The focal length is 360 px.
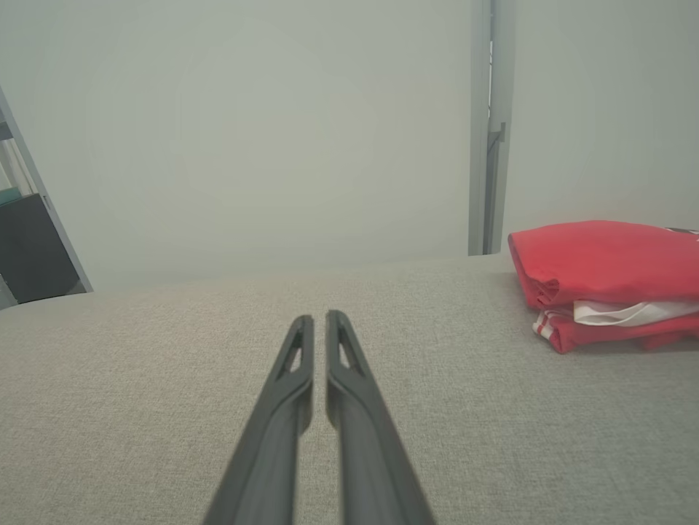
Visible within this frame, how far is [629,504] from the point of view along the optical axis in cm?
18.4

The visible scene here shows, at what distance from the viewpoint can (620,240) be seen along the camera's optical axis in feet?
1.157

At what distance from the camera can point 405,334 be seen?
331 millimetres

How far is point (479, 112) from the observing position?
0.708m

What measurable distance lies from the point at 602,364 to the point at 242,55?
0.727 m

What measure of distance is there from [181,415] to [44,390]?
174 millimetres

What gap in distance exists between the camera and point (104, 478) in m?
0.220

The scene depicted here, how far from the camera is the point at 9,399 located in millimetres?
307

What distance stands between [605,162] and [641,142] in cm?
6.4

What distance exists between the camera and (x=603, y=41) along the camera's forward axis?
65.0 centimetres

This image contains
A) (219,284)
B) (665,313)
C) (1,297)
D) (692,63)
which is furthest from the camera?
(1,297)

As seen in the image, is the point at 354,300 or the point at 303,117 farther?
the point at 303,117

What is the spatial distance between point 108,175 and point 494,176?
0.825 metres

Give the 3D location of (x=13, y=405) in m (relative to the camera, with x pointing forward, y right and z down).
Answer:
(0.298, -0.321, 0.135)

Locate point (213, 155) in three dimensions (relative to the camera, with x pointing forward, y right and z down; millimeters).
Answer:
(750, -287, -224)

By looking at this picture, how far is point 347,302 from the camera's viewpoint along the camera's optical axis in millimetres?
401

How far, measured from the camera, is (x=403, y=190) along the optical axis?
0.761m

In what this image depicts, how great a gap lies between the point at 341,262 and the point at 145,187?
0.472 metres

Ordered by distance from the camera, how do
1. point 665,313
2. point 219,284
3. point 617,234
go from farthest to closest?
point 219,284 > point 617,234 > point 665,313

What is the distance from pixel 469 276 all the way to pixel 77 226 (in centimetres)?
90.4

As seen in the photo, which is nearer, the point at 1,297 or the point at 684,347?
the point at 684,347

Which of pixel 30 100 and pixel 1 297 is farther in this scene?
pixel 1 297

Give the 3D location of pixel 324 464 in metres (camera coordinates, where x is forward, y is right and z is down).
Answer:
(0.218, -0.016, 0.128)
